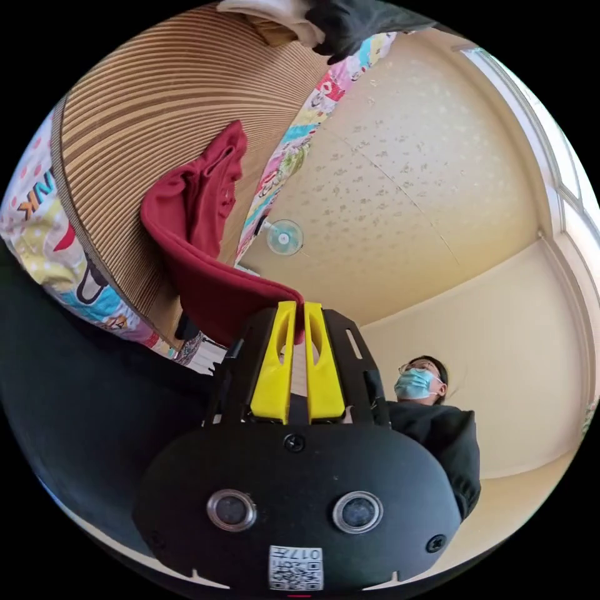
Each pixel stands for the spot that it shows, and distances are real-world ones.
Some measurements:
Prompt: How far apart, point to point, are the spot at [355, 272] and the spot at [414, 193]?
Response: ~113 cm.

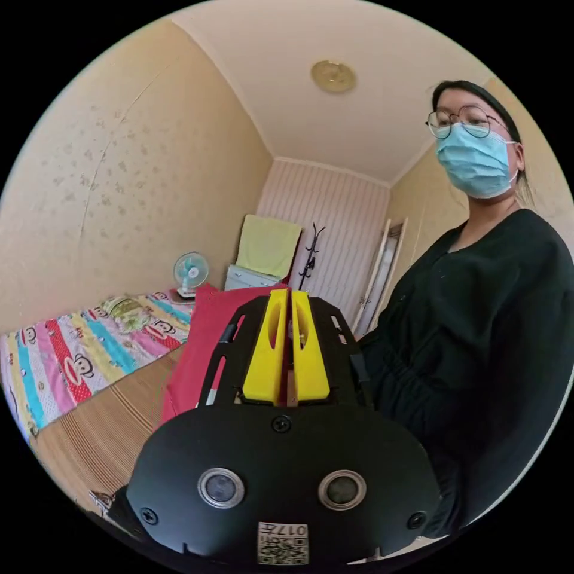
Prompt: How far apart, point to point, are the spot at [287, 256] and the spot at [365, 269]?
Response: ~119 cm.

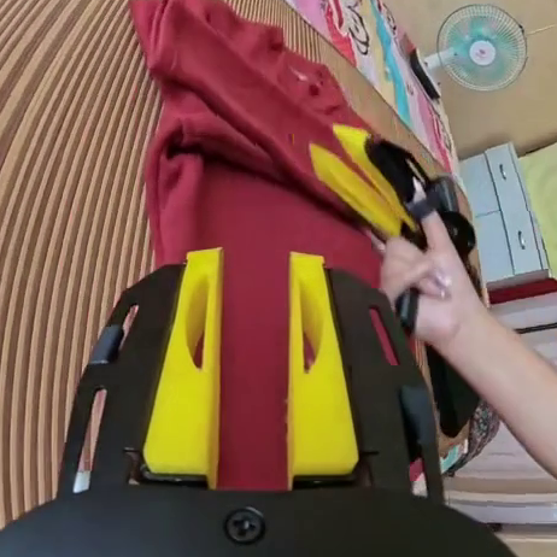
Prompt: How far apart, point to point, are the spot at [113, 65] and the spot at [533, 153]?
Response: ~240 cm.

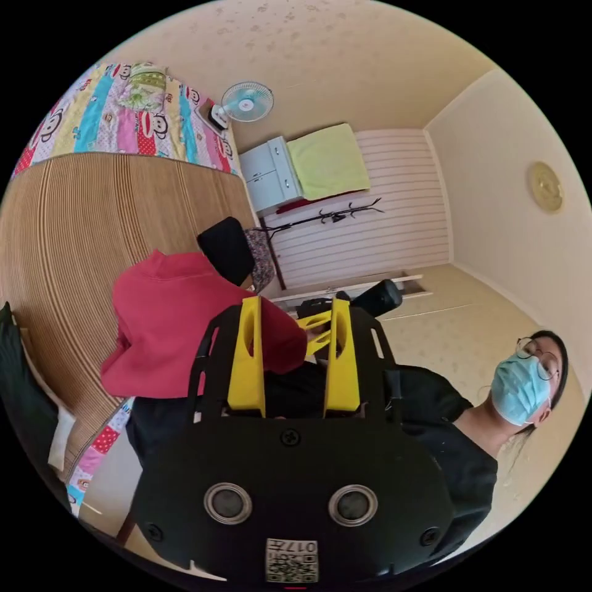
Prompt: How far apart, point to point, are the spot at [290, 192] and the spot at [236, 163]?
Response: ~88 cm.

